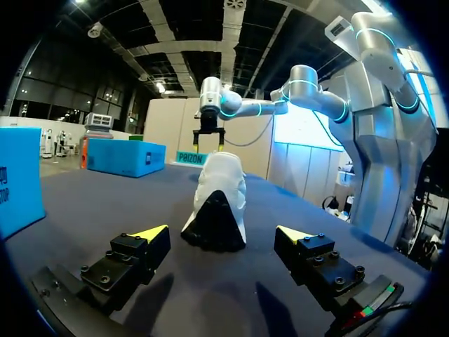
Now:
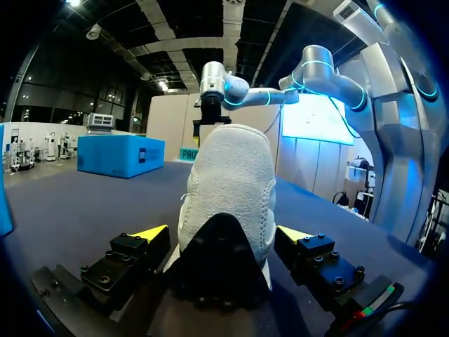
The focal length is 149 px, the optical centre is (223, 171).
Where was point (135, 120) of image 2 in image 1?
[131, 120]
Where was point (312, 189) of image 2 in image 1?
[303, 193]
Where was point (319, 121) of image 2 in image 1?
[310, 128]
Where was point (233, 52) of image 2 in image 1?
[231, 56]
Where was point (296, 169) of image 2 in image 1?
[287, 173]
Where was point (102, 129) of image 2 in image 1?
[100, 129]
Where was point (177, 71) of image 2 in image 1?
[174, 73]
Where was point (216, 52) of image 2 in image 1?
[214, 56]
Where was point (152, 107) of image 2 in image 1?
[150, 110]
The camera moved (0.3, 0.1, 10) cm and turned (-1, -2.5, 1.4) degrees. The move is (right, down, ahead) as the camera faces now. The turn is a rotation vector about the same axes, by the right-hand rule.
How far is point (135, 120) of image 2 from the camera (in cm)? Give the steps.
In image 1: (131, 120)
Lens distortion: too large to triangulate
Estimated depth ≈ 513.1 cm
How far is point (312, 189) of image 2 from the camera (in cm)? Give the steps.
In image 1: (303, 193)
Lens distortion: too large to triangulate
Estimated depth ≈ 228.7 cm
